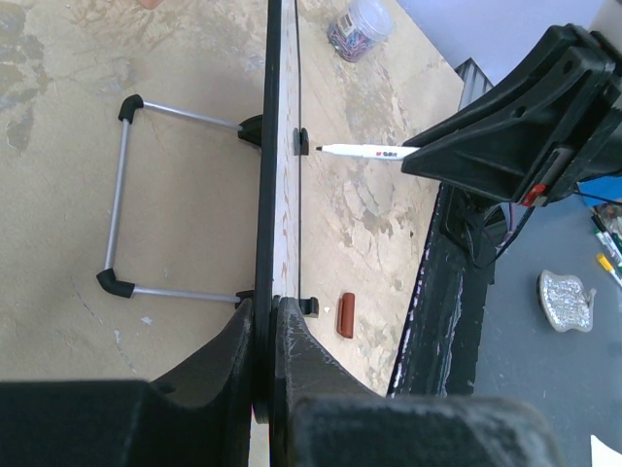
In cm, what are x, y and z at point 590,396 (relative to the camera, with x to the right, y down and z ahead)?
(42.7, 24.9, 64.7)

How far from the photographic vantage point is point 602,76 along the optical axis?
0.758ft

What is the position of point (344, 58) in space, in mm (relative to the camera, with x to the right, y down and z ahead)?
(41, -218, 526)

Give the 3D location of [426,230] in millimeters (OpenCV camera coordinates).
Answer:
(141, -4, 522)

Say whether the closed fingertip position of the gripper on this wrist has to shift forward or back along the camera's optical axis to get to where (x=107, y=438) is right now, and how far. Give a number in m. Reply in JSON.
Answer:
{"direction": "back", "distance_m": 0.117}

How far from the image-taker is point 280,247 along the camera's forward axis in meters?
0.153

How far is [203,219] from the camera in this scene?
335 millimetres

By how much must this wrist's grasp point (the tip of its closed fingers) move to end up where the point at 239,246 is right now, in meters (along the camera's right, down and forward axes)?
(-0.046, -0.016, 0.200)

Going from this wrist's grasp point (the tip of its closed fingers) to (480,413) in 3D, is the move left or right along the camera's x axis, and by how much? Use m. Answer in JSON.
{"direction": "right", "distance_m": 0.027}

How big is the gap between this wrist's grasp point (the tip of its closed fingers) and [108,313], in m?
0.174

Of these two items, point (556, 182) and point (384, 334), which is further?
point (384, 334)

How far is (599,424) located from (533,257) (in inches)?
10.45

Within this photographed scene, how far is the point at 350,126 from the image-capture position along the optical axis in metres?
0.491

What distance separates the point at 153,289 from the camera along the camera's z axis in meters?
0.290

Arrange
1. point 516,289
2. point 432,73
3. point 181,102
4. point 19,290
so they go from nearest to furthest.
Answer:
point 19,290, point 181,102, point 516,289, point 432,73

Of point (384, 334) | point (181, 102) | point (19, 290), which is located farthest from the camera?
point (384, 334)

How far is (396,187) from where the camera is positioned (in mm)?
510

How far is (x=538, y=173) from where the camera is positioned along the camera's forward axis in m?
0.274

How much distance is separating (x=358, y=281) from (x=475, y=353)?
0.186 m

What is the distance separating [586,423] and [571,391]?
50 millimetres

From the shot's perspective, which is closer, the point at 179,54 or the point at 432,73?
the point at 179,54

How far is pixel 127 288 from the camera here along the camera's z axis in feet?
0.907

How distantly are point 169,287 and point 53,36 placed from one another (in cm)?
20.7

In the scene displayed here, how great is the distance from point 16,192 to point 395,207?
0.374 meters

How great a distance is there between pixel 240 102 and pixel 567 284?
0.591m

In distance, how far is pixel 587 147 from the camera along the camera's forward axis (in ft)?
0.828

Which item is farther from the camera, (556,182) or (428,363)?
(428,363)
